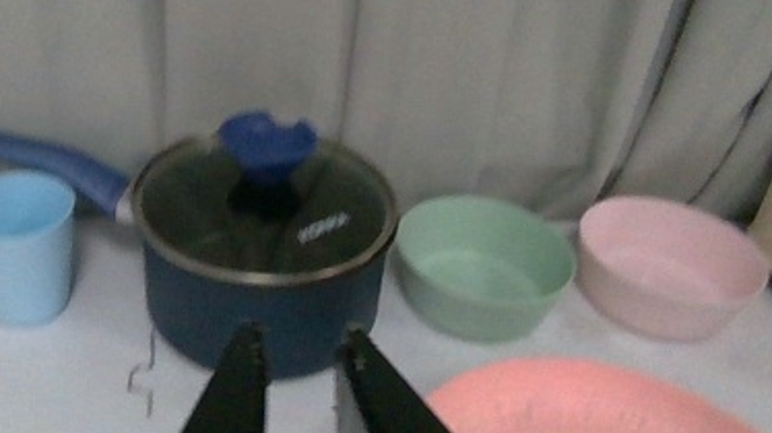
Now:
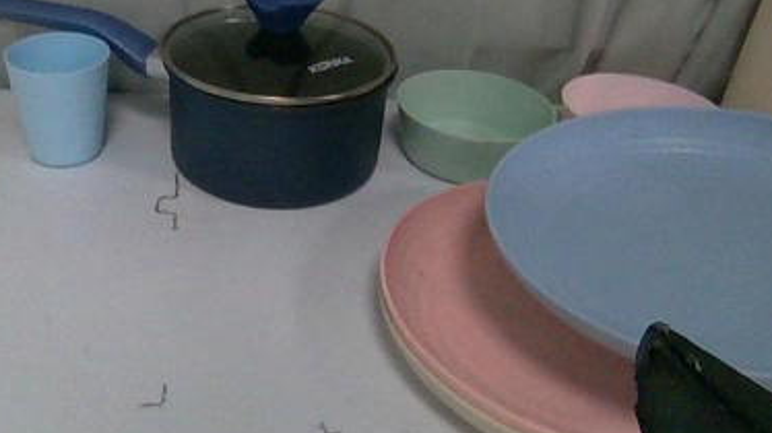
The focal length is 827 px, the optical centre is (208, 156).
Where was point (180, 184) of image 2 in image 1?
[156, 348]
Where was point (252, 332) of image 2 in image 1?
out of view
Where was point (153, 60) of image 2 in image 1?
[124, 206]
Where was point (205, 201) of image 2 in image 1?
[184, 372]
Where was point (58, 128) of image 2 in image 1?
[17, 288]
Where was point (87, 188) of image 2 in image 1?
[51, 356]
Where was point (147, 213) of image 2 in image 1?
[118, 393]
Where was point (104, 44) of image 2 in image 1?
[68, 189]
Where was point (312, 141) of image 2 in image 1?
[304, 316]
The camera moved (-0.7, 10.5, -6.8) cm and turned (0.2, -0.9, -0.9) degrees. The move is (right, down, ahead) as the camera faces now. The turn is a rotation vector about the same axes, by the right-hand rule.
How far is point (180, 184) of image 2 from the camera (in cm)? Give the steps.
In image 1: (156, 348)
Lens distortion: small
Without the rotation = (156, 348) rotated by (-0.2, 0.9, 0.9) degrees = (166, 350)
Disparity in y = 350 − 184 = 166 px
Pixels from centre = 350 − 156 = 194 px
Depth = (focal length × move down − pixels from centre × move ahead) / disparity = (827 × 10.5 − 194 × (-6.8)) / 166 = (8683.5 − (-1319.2)) / 166 = 10002.7 / 166 = 60.3 cm
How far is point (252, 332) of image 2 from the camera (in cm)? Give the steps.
In image 1: out of view, so can't triangulate
Depth ≈ 46.9 cm
